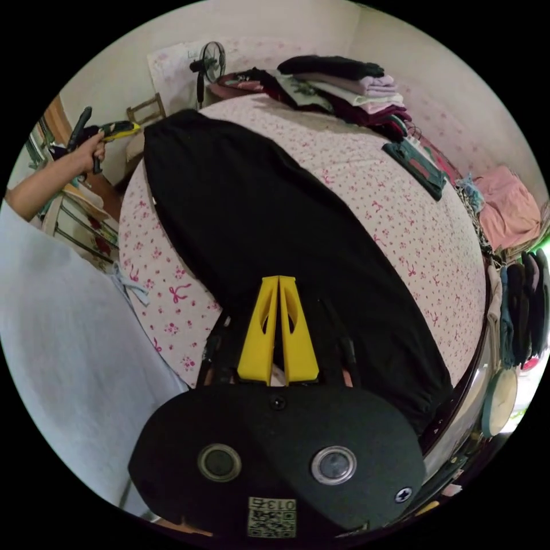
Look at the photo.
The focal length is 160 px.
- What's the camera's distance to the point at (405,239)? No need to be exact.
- about 0.25 m
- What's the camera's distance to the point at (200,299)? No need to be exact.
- about 0.19 m
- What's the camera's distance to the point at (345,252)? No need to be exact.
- about 0.22 m
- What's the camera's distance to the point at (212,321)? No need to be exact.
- about 0.19 m
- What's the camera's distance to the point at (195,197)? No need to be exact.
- about 0.22 m
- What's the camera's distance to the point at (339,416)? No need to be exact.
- about 0.04 m
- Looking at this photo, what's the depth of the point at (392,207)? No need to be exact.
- about 0.28 m
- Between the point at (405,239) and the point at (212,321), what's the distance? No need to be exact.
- about 0.37 m
